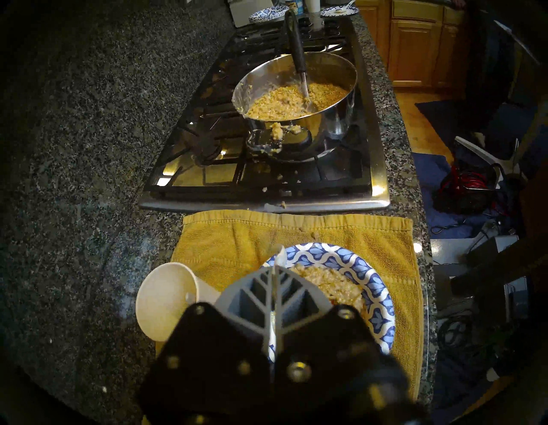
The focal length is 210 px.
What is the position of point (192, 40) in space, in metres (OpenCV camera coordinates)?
(-0.295, -0.628, 0.655)

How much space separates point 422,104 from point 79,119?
2.083 meters

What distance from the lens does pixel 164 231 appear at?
1.356ft

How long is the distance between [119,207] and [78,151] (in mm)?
155

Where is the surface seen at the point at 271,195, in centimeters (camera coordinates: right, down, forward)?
(-0.2, -3.1, 37.1)

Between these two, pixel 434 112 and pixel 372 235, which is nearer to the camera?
pixel 372 235

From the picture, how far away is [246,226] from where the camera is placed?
36.1cm

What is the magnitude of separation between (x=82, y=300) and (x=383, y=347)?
1.770 ft

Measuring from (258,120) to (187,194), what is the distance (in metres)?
0.231

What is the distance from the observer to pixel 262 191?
0.361m

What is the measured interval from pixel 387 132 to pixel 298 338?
17.15 inches

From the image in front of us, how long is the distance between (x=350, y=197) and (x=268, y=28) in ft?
2.966

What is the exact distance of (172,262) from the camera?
0.792 feet

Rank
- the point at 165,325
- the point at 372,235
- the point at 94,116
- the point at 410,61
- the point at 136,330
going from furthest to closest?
the point at 410,61 → the point at 94,116 → the point at 136,330 → the point at 372,235 → the point at 165,325

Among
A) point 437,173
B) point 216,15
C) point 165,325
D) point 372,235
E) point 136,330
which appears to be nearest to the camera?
point 165,325

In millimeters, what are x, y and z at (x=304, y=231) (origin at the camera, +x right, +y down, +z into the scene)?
(50, 29, 332)

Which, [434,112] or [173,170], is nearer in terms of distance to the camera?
[173,170]

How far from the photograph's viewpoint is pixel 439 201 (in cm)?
108.2

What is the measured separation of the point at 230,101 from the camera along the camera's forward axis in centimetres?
53.2

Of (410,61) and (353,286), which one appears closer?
(353,286)

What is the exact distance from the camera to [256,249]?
0.337 meters

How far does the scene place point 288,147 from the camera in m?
0.246

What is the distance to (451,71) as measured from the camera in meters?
1.273
